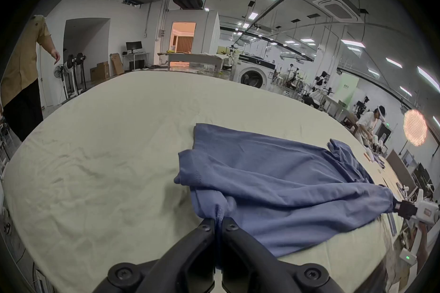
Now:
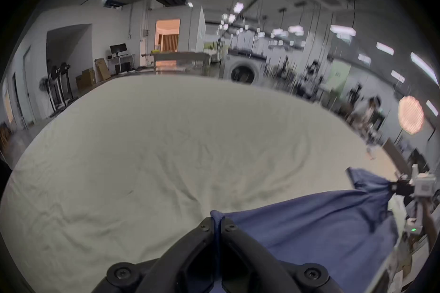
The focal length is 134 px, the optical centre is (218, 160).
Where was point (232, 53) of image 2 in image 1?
[243, 58]
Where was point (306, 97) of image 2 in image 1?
[313, 106]
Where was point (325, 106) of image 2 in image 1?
[332, 116]
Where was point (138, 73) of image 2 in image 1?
[152, 70]
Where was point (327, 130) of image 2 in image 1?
[323, 129]
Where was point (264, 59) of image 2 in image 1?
[272, 66]
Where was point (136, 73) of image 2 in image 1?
[149, 70]
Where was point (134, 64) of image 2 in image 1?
[148, 62]
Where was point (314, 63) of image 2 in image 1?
[323, 74]
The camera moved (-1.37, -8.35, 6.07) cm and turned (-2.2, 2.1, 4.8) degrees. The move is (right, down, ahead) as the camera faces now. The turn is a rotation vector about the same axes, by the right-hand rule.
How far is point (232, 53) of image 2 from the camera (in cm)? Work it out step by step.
Same point in image 1: (243, 58)
Lens distortion: too large to triangulate
Estimated depth ~ 143.7 cm
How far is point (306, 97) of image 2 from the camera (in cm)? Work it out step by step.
Same point in image 1: (313, 106)
Lens distortion: too large to triangulate
Estimated depth ~ 384.9 cm
